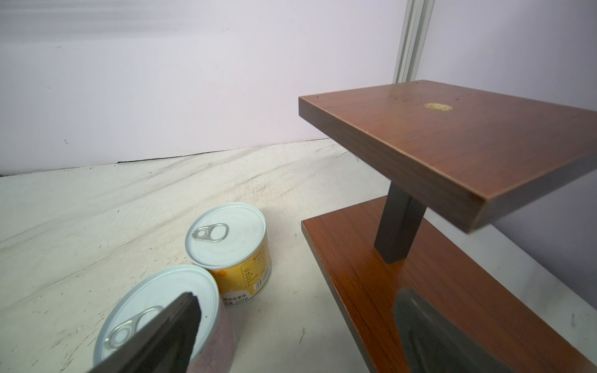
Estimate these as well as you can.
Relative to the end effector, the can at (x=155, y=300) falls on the left.
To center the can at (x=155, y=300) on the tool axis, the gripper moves 10.3 centimeters to the left and 5.2 centimeters down.
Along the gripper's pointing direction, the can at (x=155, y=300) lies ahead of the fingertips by 3.7 centimeters.
